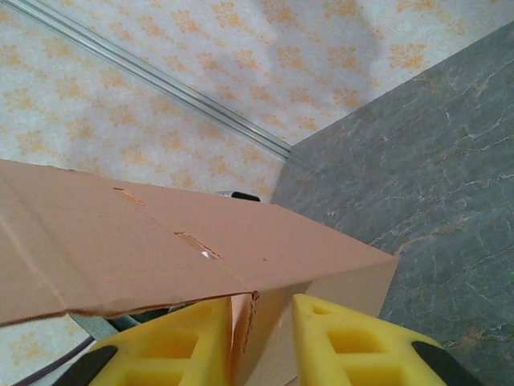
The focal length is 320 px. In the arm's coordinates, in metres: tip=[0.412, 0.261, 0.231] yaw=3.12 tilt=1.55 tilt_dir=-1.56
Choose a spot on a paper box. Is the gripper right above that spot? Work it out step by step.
Paper box: pixel (93, 245)
Where the gripper would land: (261, 308)
Gap right in the image ≈ 0.002 m
Gap up in the image ≈ -0.007 m (measured parallel to the ground, though from here the point appears above the landing spot)
Image right, in the arm's axes = (cos(yaw), sin(yaw)) = (cos(3.12), sin(3.12)) = (-1.000, 0.022)
Image up, in the arm's axes = (-sin(yaw), cos(yaw)) = (-0.022, -1.000)
Move = gap right · image right + gap up · image up = 0.002 · (-1.000, 0.022) + (-0.007) · (-0.022, -1.000) = (-0.002, 0.007) m
New position = tip + move = (0.412, 0.261) + (-0.002, 0.007) = (0.410, 0.268) m
Distance to move = √((-0.002)² + 0.007²) = 0.007 m
Lined up (within 0.02 m)? 0.007 < 0.02, so yes
